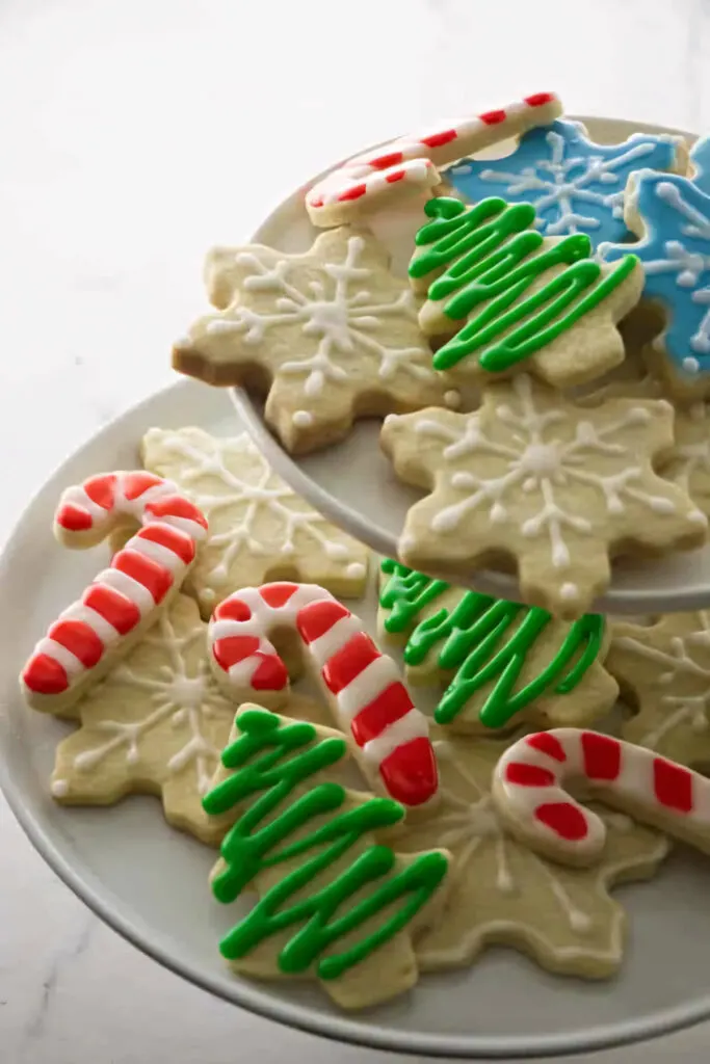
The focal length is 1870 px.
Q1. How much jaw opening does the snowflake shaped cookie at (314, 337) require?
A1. 2.8 in

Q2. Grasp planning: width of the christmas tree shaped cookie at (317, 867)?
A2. 2.4 in

